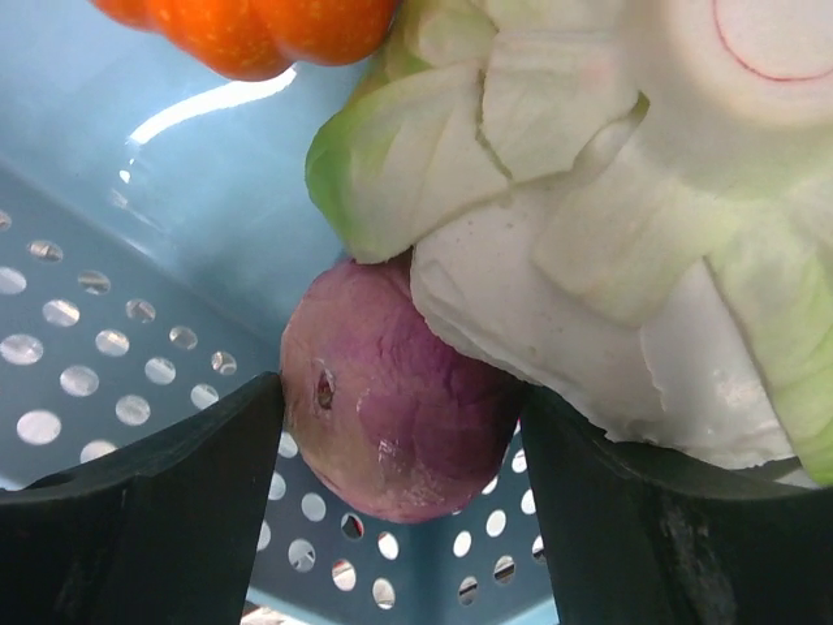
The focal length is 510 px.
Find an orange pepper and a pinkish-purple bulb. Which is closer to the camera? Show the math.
Orange pepper: pixel (262, 26), depth ≈ 9.1 cm
Pinkish-purple bulb: pixel (392, 417), depth ≈ 12.1 cm
Depths: 9.1 < 12.1
Closer to the camera: orange pepper
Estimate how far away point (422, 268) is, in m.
0.099
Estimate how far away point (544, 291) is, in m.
0.086
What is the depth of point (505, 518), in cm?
15.1
